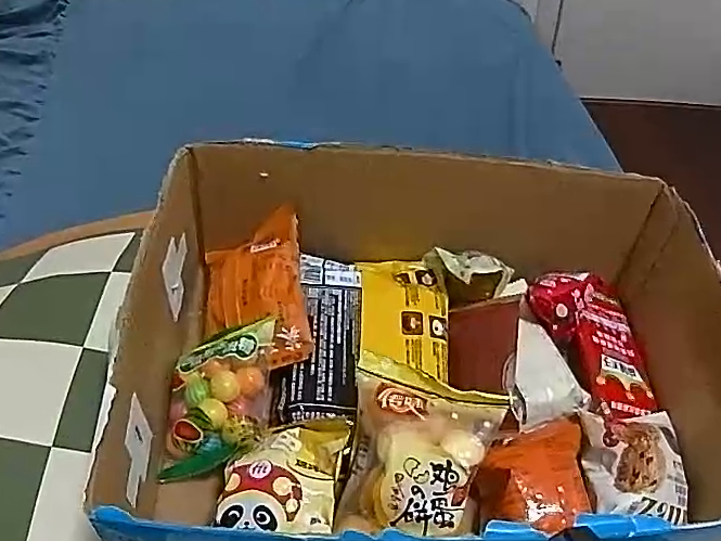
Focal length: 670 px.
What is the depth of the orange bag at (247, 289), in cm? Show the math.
Real size ≈ 6.1 cm
Edge pixels: (203, 295), (300, 284)
Apparent size = √((300 − 203)² + (295 − 284)²) = 98 px
Distance = focal length × real size / apparent size = 670 × 6.1 / 98 = 41.7 cm
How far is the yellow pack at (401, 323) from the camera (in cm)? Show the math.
Real size ≈ 5.6 cm
Edge pixels: (361, 323), (448, 323)
Apparent size = 448 − 361 = 87 px
Distance = focal length × real size / apparent size = 670 × 5.6 / 87 = 43.1 cm
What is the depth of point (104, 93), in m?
1.228
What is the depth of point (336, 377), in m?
0.379
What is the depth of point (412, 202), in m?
0.424
